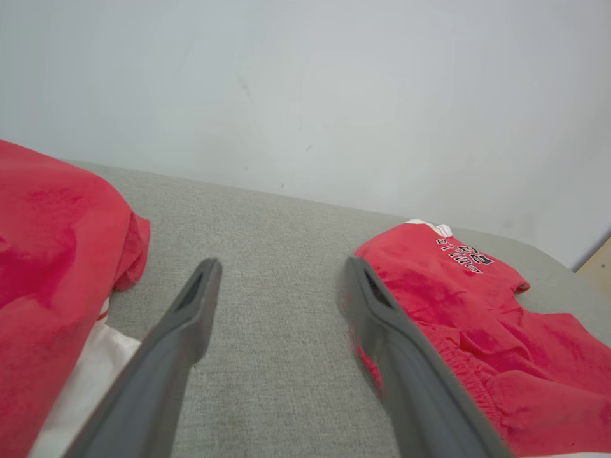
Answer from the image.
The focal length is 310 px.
[request] Between the surface at 603,165 and the surface at 301,272, what's the distance?
[reply] 1.121 m
[request] Which is nearer in depth, the surface at 250,59 or the surface at 603,165?
[reply] the surface at 250,59
[request] Give me the depth of the surface at 240,106.
[reply] 0.543 m
[request] Camera-to-surface at 480,146 range?
[reply] 0.763 m
[request] How much distance lies between the surface at 250,59 and the surface at 267,366, point to point?
[reply] 0.493 m
[request] Where along the depth axis is the surface at 225,427, counting from the camera?
[reply] 0.142 m
[request] Guess how far the surface at 301,272 is from the lens.
[reply] 0.253 m
